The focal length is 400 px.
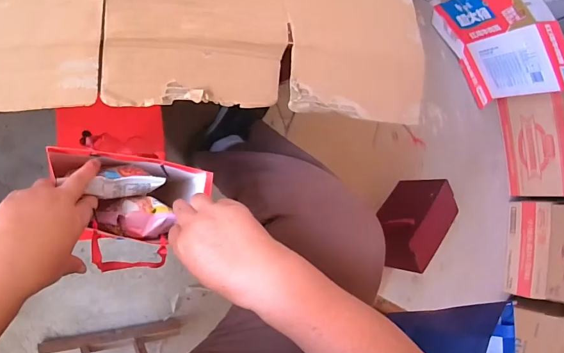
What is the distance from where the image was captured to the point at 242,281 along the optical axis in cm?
34.4

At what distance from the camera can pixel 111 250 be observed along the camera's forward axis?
0.76 meters

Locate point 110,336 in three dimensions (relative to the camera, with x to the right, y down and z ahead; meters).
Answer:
(-0.353, 0.343, 0.733)

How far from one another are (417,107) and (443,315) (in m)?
0.34

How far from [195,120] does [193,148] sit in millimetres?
67

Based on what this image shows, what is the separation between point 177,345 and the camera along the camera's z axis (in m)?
0.82

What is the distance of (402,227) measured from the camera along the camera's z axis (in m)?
1.01

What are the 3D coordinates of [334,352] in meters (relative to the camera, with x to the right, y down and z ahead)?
(0.057, 0.157, 0.338)

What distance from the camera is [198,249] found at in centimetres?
35.8

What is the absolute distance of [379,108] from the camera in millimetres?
586

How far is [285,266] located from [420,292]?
44.51 inches

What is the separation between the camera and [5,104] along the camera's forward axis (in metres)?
0.31

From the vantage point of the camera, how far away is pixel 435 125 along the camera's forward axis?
1.41 meters

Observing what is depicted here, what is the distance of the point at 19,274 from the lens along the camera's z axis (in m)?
0.25

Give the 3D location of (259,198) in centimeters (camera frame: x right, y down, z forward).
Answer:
(-3.2, 3.0, 55.8)
